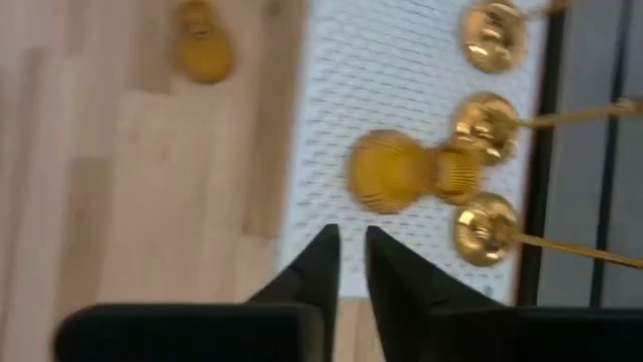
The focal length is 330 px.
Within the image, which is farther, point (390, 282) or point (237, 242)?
point (237, 242)

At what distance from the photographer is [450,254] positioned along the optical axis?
11.32 inches

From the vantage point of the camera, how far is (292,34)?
379 mm

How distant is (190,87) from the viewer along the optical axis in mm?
353

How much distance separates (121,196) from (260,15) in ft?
0.814

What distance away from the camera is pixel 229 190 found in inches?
13.98

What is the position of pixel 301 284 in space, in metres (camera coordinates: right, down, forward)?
(-0.004, 0.020, 0.066)

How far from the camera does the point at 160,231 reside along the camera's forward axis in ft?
1.110

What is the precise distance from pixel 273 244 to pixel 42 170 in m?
0.237

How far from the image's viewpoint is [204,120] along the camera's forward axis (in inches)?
13.96

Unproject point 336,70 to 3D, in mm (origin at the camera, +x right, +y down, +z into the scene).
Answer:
(12, -87, 252)

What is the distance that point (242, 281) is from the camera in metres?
0.364

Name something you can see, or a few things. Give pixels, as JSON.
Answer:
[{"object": "squat holder", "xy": [387, 172]}]

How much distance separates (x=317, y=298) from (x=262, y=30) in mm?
372

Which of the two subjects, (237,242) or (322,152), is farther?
(237,242)

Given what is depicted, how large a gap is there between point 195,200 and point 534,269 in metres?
0.474

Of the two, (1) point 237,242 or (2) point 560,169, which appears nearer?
(1) point 237,242

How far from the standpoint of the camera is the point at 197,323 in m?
0.036
